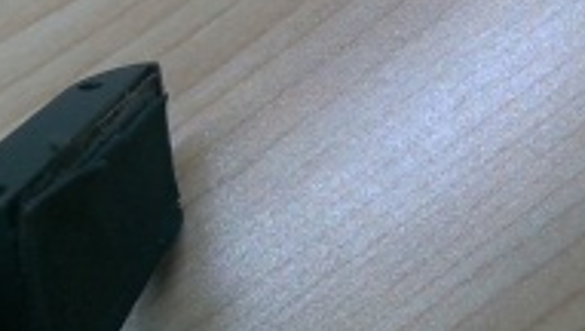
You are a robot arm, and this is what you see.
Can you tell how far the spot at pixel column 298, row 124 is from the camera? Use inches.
4.3 inches.
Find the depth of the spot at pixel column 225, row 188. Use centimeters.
10.6 centimeters.
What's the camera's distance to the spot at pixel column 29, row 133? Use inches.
3.0 inches.
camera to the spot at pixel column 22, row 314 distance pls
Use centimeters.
6.8 centimeters.
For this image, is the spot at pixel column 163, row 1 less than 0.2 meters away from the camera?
Yes.
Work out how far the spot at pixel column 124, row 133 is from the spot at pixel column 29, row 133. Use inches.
0.4 inches.
